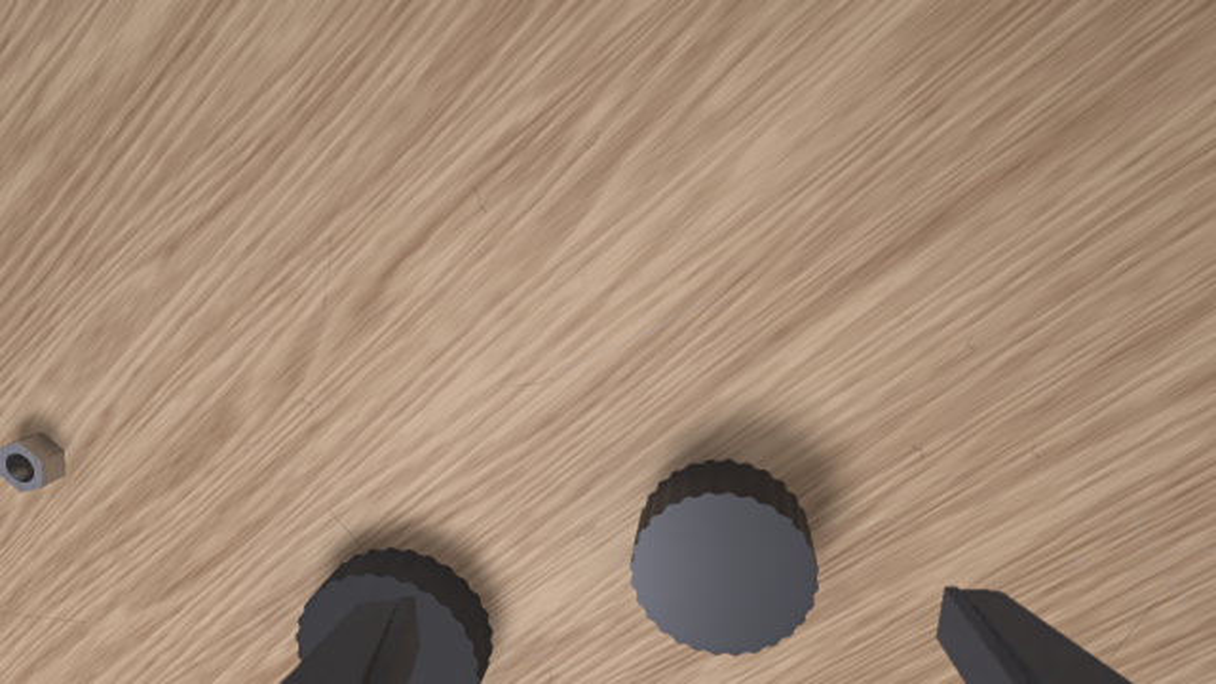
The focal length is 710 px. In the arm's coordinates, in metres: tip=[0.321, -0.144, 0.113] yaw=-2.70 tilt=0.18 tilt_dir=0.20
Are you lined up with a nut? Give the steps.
Nut: at (31, 462)
Spot straight below the gripper: (704, 361)
Error right in the picture ≈ -0.210 m
Error up in the picture ≈ -0.040 m
Picture right, in the arm's axes = (cos(yaw), sin(yaw)) = (cos(-2.70), sin(-2.70)) = (-0.904, -0.427)
Picture up, in the arm's axes = (-sin(yaw), cos(yaw)) = (0.427, -0.904)
Move = error right × picture right + error up × picture up = -0.210 × (-0.904, -0.427) + (-0.040) × (0.427, -0.904) = (0.173, 0.126) m
New position = tip + move = (0.321, -0.144) + (0.173, 0.126) = (0.494, -0.018) m
Length of the move = √(0.173² + 0.126²) = 0.214 m
Lined up (within 0.02 m)? 0.214 ≥ 0.02, so no
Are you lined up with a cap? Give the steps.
Cap: at (724, 559)
Spot straight below the gripper: (704, 361)
Error right in the picture ≈ 0.006 m
Error up in the picture ≈ -0.047 m
Picture right, in the arm's axes = (cos(yaw), sin(yaw)) = (cos(-2.70), sin(-2.70)) = (-0.904, -0.427)
Picture up, in the arm's axes = (-sin(yaw), cos(yaw)) = (0.427, -0.904)
Move = error right × picture right + error up × picture up = 0.006 × (-0.904, -0.427) + (-0.047) × (0.427, -0.904) = (-0.025, 0.040) m
New position = tip + move = (0.321, -0.144) + (-0.025, 0.040) = (0.296, -0.104) m
Length of the move = √((-0.025)² + 0.040²) = 0.047 m
Lined up (within 0.02 m)? 0.047 ≥ 0.02, so no
